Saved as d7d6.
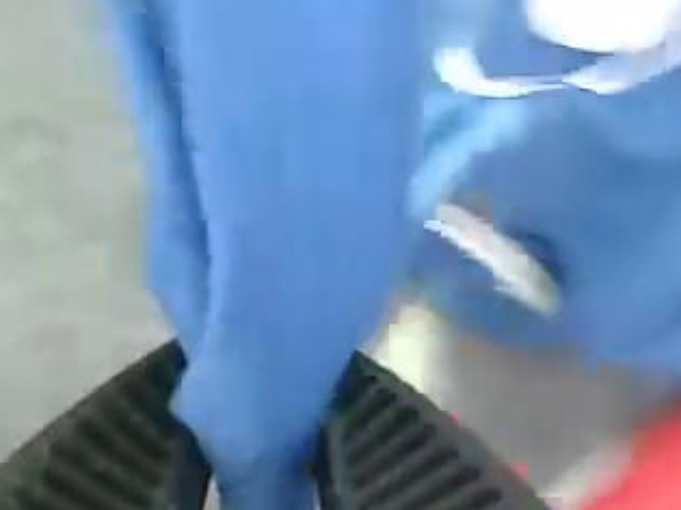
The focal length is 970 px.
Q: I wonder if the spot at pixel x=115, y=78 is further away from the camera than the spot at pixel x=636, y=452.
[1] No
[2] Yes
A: [1] No
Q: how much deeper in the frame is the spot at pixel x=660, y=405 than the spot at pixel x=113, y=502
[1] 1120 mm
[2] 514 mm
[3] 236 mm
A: [3] 236 mm
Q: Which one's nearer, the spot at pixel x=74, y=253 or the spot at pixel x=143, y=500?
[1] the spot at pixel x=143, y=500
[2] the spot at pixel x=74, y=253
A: [1] the spot at pixel x=143, y=500
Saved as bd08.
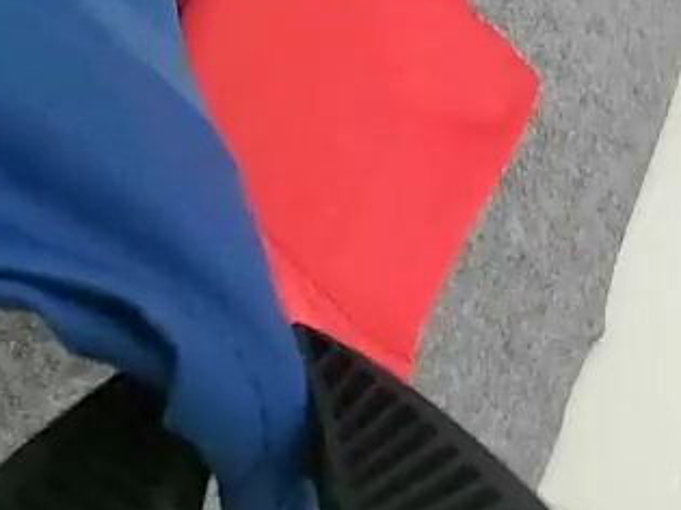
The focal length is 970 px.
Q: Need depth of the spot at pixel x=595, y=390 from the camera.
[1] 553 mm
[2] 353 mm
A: [1] 553 mm
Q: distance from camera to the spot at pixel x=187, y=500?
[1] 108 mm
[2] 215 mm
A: [1] 108 mm
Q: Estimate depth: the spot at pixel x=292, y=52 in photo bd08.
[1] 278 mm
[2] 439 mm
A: [1] 278 mm
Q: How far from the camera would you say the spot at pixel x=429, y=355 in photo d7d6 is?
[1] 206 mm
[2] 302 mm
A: [2] 302 mm
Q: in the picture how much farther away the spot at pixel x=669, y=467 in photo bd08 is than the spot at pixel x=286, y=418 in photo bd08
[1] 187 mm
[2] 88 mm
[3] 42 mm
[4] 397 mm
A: [4] 397 mm
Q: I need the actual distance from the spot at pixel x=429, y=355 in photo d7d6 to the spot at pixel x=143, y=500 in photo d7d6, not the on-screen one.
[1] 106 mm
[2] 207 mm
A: [2] 207 mm
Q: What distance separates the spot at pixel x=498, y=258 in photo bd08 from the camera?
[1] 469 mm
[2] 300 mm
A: [1] 469 mm
